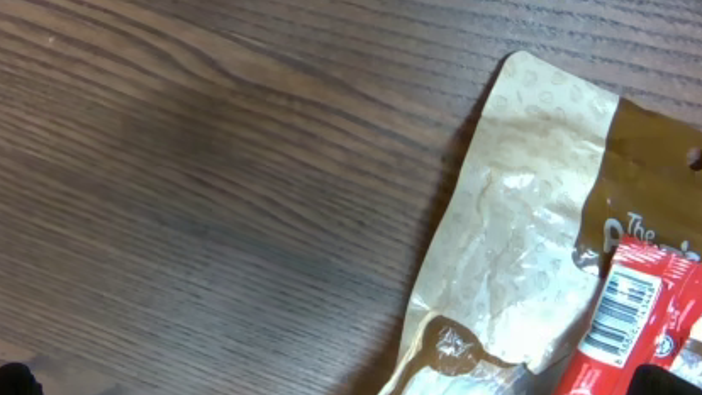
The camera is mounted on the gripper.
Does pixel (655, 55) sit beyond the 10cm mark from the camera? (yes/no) Yes.
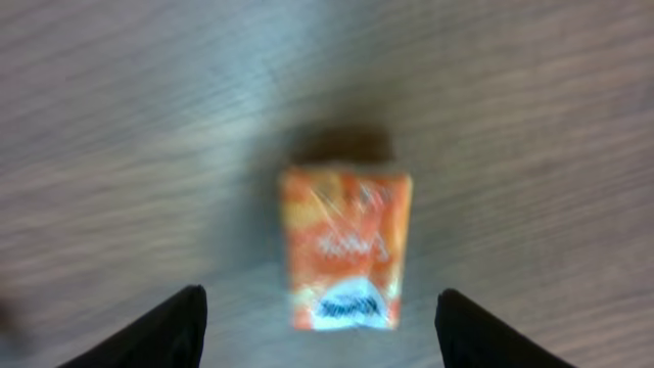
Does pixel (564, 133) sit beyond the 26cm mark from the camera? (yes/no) No.
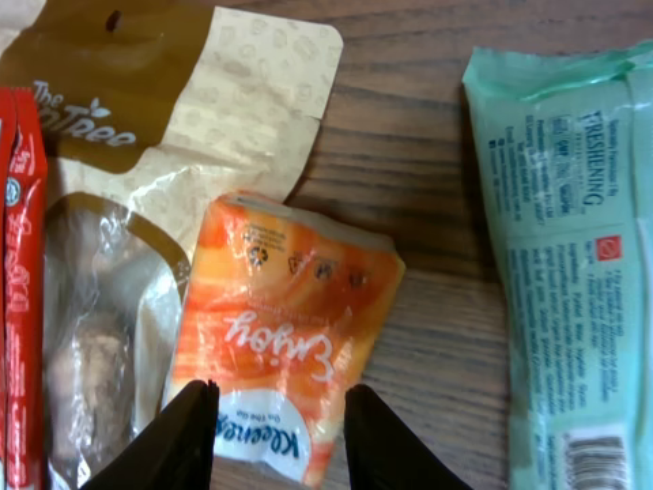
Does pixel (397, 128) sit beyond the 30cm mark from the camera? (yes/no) No.
